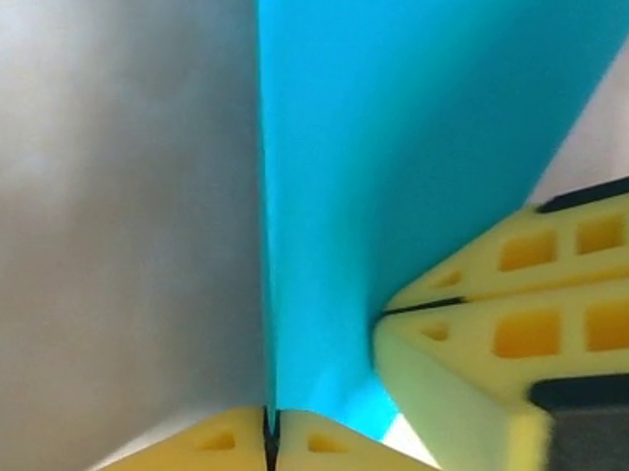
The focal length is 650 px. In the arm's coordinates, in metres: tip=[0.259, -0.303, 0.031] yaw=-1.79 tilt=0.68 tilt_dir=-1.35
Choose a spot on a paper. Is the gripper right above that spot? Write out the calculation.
Paper: at (460, 55)
Where the gripper would land: (211, 399)
Error right in the image ≈ 0.051 m
Error up in the image ≈ 0.057 m
Image right, in the arm's axes = (cos(yaw), sin(yaw)) = (cos(-1.79), sin(-1.79)) = (-0.217, -0.976)
Image up, in the arm's axes = (-sin(yaw), cos(yaw)) = (0.976, -0.217)
Move = error right × image right + error up × image up = 0.051 × (-0.217, -0.976) + 0.057 × (0.976, -0.217) = (0.045, -0.062) m
New position = tip + move = (0.259, -0.303) + (0.045, -0.062) = (0.304, -0.365) m
Length of the move = √(0.045² + (-0.062)²) = 0.077 m
Lined up (within 0.02 m)? 0.077 ≥ 0.02, so no
